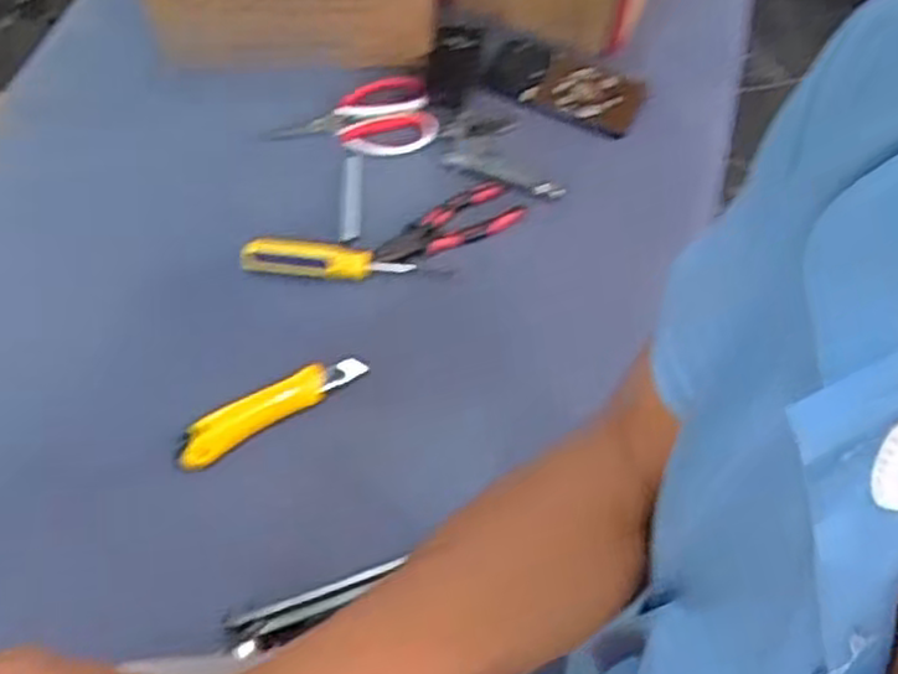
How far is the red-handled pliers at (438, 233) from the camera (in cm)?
83.9
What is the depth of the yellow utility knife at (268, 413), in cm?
75.9
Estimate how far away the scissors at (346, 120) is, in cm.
90.0
